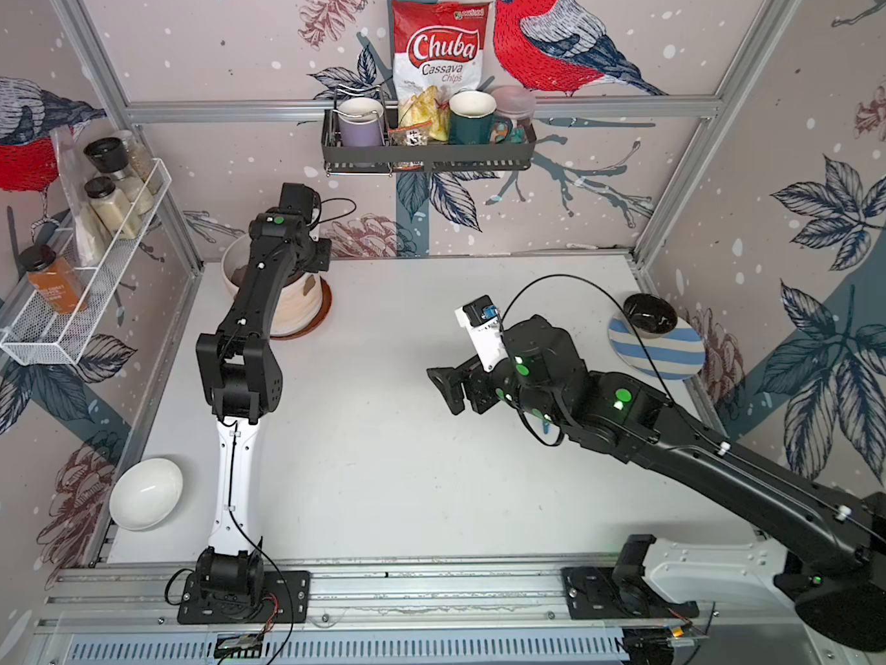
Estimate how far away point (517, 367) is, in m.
0.520
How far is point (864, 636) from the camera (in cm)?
40.9
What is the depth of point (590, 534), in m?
0.809
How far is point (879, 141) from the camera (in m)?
0.659
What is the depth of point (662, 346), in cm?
104.1
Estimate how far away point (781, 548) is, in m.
0.494
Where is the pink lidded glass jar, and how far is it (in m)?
(515, 104), 0.861 m
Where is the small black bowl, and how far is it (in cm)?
(651, 313), 106.9 cm
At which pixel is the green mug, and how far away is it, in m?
(472, 114), 0.811 m
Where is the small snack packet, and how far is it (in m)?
(415, 136), 0.860 m
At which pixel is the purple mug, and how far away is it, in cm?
(360, 120), 81.4 cm
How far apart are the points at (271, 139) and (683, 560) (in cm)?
103.3
